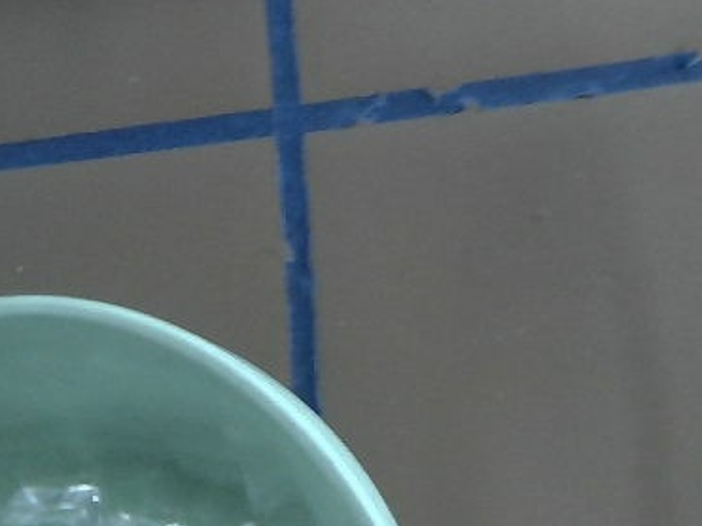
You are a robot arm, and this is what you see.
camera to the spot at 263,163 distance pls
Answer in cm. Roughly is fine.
30
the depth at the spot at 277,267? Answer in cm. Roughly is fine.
29
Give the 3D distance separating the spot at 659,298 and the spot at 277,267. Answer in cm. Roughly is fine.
12
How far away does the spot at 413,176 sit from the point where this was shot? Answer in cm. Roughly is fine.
29
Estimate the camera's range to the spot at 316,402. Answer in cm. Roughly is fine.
29
